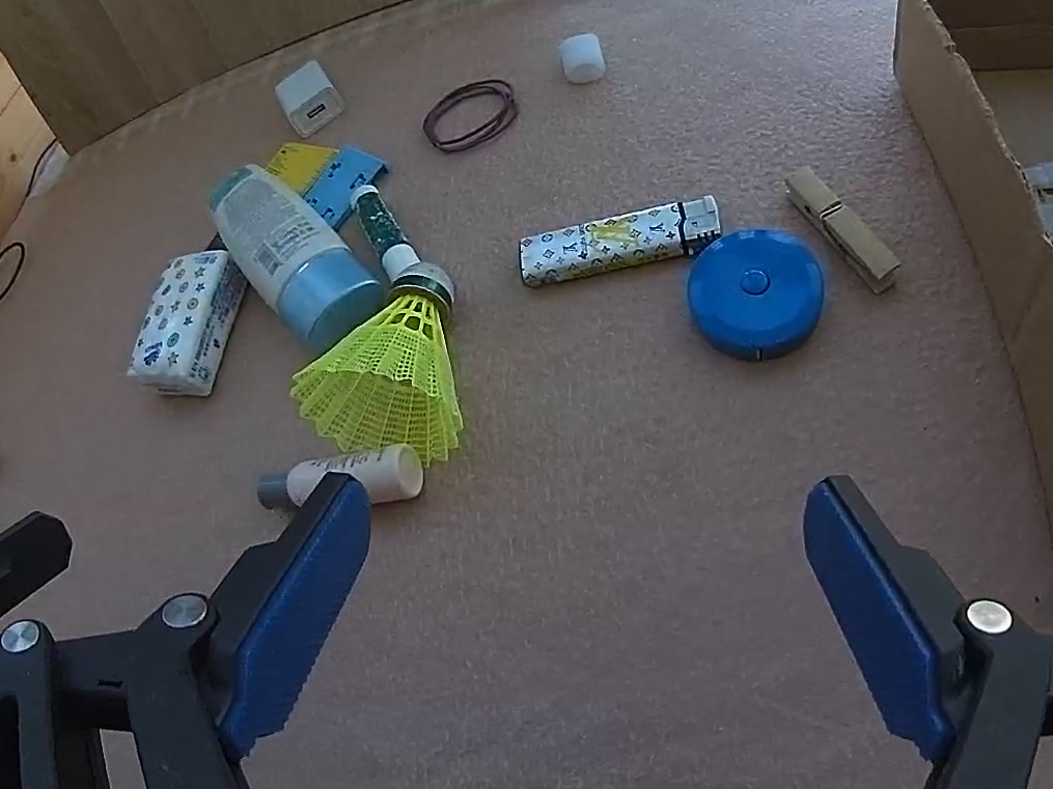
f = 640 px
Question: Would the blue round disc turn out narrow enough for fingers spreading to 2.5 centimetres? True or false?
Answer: false

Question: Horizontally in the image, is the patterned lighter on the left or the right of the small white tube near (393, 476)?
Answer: right

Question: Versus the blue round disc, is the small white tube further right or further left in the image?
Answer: left

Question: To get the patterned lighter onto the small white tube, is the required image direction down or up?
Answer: down

